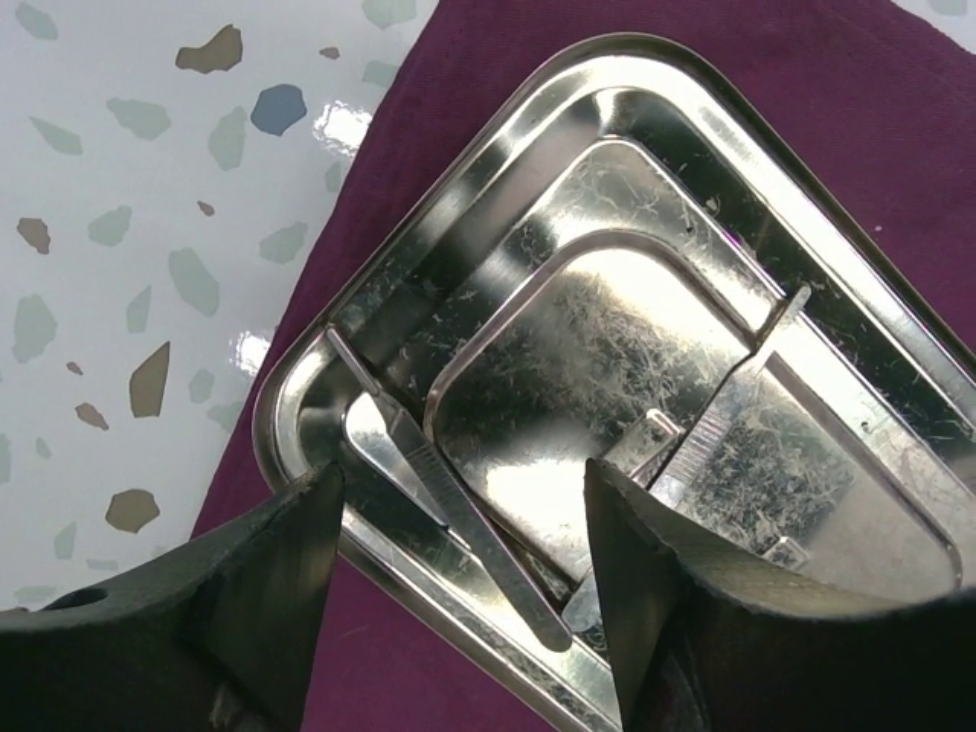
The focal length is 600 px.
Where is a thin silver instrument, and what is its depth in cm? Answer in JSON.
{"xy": [449, 491], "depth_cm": 18.3}
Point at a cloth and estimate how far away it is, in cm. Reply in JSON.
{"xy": [865, 90], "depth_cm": 15.2}
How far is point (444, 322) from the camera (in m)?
0.17
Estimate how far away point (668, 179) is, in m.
0.16
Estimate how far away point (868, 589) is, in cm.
18.4
